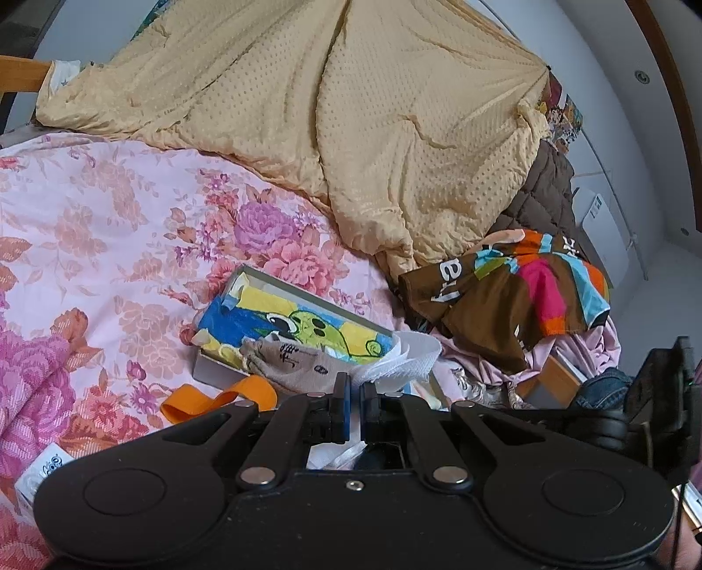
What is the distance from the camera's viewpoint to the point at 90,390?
19.1cm

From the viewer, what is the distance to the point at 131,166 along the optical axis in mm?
404

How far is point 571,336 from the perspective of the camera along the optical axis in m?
0.60

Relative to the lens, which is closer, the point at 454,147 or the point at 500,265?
the point at 500,265

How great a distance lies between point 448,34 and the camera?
34.32 inches

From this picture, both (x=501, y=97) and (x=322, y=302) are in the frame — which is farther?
(x=501, y=97)

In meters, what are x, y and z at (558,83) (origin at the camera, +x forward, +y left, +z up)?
(1.098, -0.989, 1.067)

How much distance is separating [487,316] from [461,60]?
978 millimetres

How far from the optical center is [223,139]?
22.23 inches

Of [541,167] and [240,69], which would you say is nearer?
[240,69]

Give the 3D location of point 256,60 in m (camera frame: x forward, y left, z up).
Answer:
(0.607, 0.238, 0.586)

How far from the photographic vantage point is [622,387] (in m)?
0.43

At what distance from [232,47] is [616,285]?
94.63 inches

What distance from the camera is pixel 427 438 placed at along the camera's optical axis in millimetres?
76

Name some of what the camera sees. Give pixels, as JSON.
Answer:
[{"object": "orange strap", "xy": [220, 401]}]

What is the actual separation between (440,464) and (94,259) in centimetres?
37.1

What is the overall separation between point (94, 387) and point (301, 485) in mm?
245

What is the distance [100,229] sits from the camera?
0.967 ft
